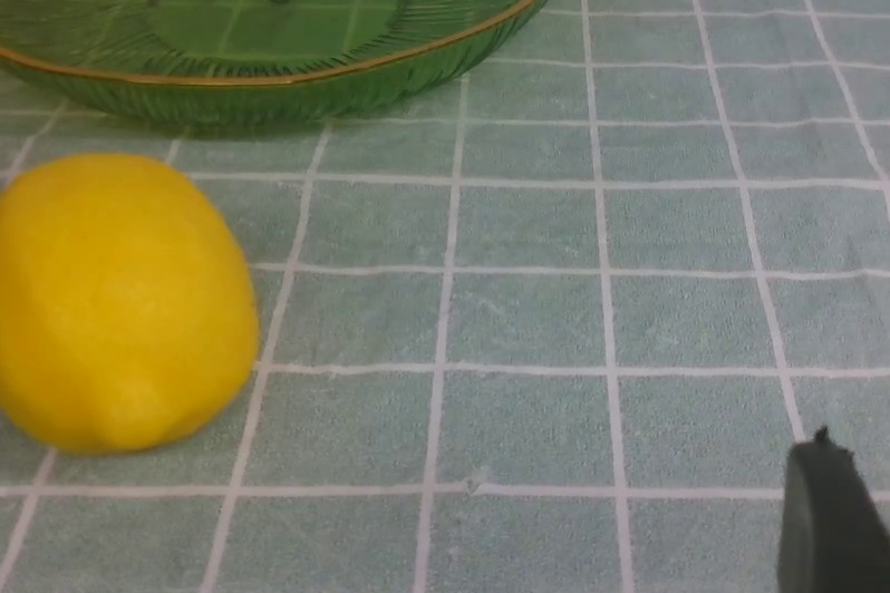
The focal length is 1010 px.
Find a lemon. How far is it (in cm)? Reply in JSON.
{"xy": [108, 289], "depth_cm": 23.2}
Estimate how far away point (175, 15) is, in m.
0.428
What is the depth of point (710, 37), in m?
0.418
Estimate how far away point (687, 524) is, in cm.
24.8
